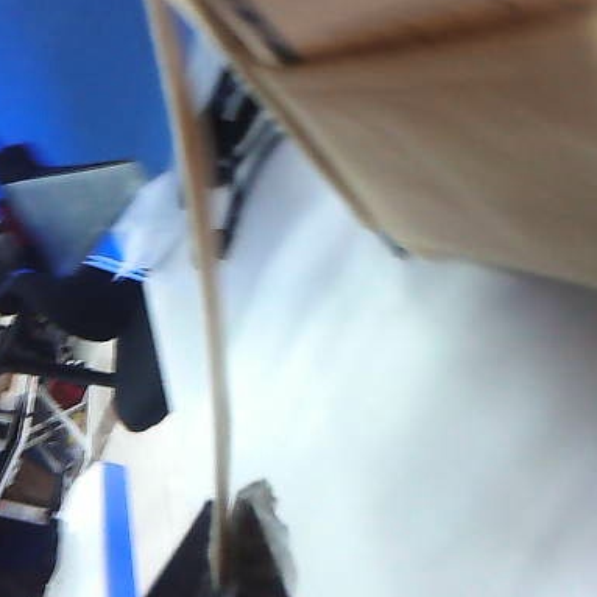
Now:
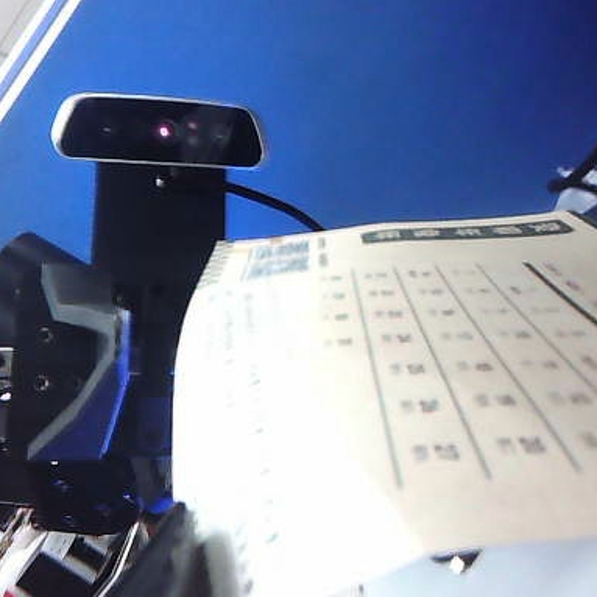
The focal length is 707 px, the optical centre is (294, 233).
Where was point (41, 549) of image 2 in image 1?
out of view
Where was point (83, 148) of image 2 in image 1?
moved
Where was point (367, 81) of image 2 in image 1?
out of view
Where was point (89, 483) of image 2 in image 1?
out of view
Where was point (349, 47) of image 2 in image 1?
out of view
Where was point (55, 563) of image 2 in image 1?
out of view
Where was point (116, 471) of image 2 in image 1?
out of view
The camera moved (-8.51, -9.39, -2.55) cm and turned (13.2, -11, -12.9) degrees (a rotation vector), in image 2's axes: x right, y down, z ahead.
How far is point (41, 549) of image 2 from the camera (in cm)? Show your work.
Same point in image 1: out of view, so can't triangulate
Estimated depth ≈ 334.7 cm
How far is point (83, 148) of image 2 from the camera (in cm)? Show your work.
Same point in image 1: it moved, so can't triangulate
Estimated depth ≈ 25.2 cm
